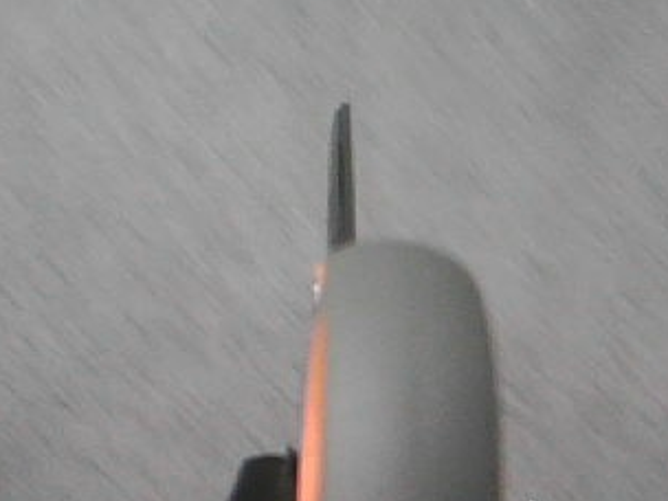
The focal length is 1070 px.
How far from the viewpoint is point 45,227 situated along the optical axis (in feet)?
1.579

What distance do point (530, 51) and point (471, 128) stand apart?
0.169ft

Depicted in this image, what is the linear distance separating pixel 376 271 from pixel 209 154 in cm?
42.7

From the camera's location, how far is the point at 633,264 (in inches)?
17.05

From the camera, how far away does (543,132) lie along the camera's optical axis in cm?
47.2

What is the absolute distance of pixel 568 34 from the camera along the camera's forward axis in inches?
19.64

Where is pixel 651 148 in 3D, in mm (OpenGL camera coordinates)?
(137, 44, -460)

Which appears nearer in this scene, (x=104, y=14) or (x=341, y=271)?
(x=341, y=271)

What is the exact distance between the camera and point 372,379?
0.064 metres

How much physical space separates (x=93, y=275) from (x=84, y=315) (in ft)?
0.062

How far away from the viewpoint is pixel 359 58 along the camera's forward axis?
0.509m

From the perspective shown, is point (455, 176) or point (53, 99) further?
point (53, 99)

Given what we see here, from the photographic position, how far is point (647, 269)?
43.1 centimetres

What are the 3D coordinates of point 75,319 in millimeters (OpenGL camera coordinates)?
(-108, -29, -454)

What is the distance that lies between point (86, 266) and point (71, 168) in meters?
0.055

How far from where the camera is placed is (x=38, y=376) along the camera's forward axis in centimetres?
44.2

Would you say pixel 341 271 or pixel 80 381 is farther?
pixel 80 381

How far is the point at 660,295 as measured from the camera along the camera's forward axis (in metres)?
0.425

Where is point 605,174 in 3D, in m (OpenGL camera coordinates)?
(0.116, 0.032, -0.457)

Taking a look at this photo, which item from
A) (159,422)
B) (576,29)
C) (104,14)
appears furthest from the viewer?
(104,14)

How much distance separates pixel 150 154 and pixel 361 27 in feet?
0.391

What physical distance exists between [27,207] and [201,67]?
10.6 cm

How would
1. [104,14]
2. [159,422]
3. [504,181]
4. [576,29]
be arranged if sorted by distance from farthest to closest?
[104,14], [576,29], [504,181], [159,422]
